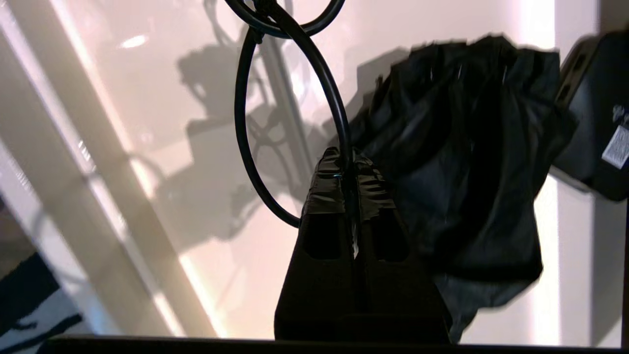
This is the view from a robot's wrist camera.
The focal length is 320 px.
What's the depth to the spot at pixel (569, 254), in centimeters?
29.5 centimeters
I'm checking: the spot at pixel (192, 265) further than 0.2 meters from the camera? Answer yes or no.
yes
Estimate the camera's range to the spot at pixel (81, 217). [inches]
9.9 inches
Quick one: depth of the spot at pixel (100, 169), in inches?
11.2 inches
